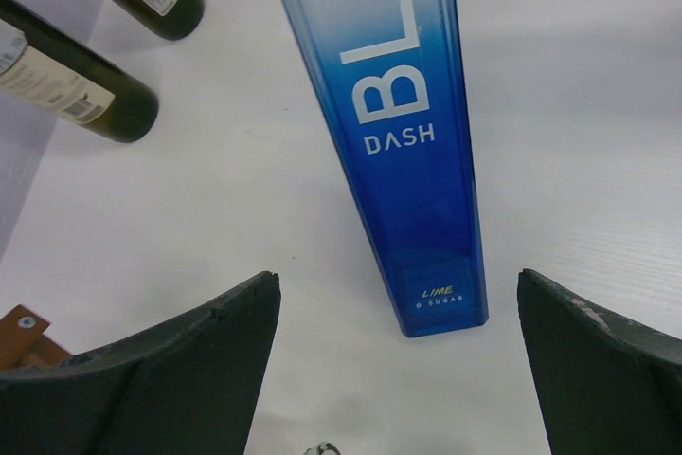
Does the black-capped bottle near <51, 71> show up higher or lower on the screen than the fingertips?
In the frame, the black-capped bottle near <51, 71> appears higher than the fingertips.
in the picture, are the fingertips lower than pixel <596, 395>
No.
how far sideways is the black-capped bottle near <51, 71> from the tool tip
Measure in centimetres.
About 31.0 centimetres left.
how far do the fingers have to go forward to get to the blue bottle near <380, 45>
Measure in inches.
Roughly 3.2 inches ahead of the tips.
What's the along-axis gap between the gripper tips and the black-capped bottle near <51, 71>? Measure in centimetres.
Estimated 26.0 centimetres.
